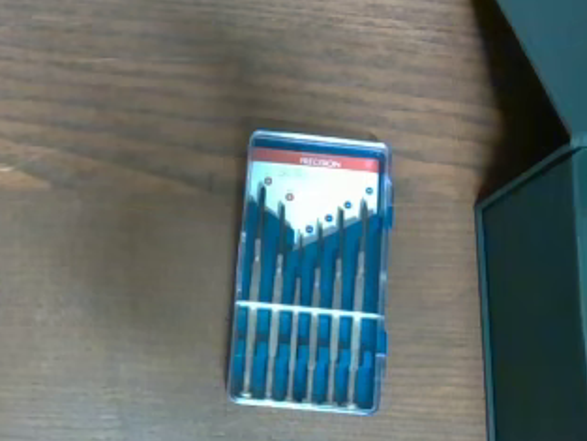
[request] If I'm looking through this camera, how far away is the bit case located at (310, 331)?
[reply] 0.287 metres
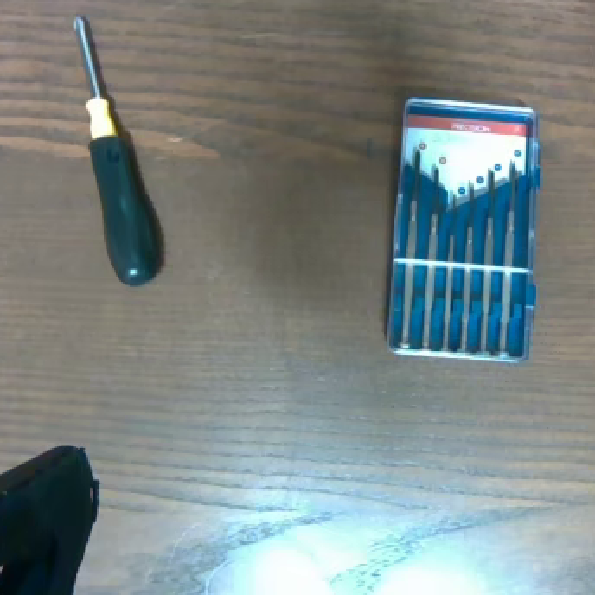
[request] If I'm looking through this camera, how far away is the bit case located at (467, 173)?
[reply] 0.295 metres
